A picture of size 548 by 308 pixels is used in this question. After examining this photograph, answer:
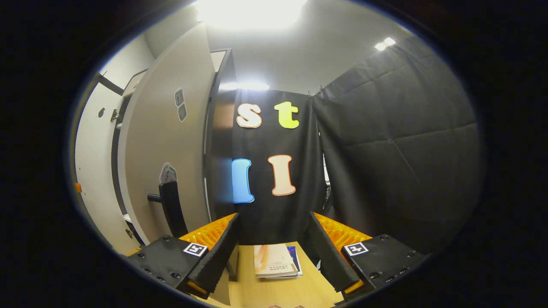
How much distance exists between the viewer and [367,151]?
0.541 m

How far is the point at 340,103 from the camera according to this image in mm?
728

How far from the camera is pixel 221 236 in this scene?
86 mm

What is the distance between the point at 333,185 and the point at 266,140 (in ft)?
1.843

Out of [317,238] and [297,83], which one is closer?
[317,238]

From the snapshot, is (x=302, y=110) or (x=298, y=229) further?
(x=302, y=110)

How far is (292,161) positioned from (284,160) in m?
0.058

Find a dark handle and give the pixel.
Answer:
[171, 209]

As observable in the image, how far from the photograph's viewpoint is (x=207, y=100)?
0.300m

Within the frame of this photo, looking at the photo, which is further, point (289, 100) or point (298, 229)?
point (289, 100)

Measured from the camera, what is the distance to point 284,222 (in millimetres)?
843

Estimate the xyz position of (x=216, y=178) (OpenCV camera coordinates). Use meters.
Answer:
(-0.164, 0.068, 0.355)

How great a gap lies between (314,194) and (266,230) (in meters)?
0.433

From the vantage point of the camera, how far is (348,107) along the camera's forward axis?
2.171 ft

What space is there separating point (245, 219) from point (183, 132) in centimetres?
75.1

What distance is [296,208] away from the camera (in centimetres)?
87.9

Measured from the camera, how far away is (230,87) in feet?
1.553

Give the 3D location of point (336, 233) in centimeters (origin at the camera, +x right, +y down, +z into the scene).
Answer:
(5.1, 7.3, 9.0)
